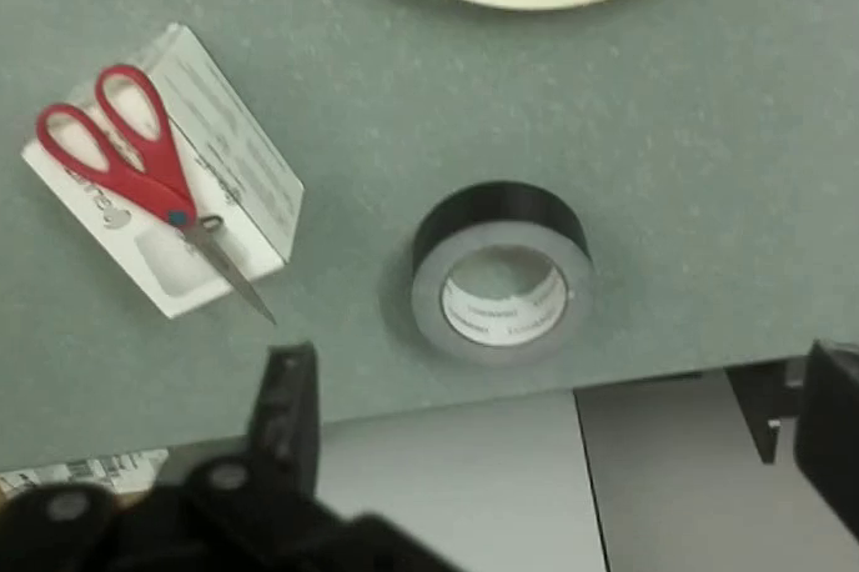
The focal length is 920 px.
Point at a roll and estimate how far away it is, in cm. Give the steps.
Pixel: (503, 269)
Endpoints: (501, 181), (501, 365)
Apparent size = 365 - 181 = 184 px
Actual size ≈ 12.2 cm
Distance = focal length × actual size / apparent size = 920 × 12.2 / 184 = 61.0 cm
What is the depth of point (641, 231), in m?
0.604
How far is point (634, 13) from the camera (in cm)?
52.0
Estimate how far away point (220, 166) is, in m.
0.503
